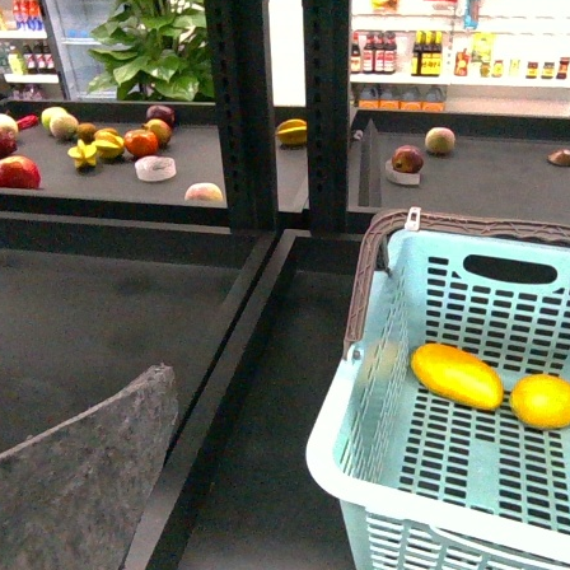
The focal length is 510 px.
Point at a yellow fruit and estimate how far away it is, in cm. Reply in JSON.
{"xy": [453, 373], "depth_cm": 61.7}
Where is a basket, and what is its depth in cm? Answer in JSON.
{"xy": [443, 484], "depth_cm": 53.6}
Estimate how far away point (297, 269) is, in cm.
92.1
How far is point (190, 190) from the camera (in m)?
1.099
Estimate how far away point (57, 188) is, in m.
1.262
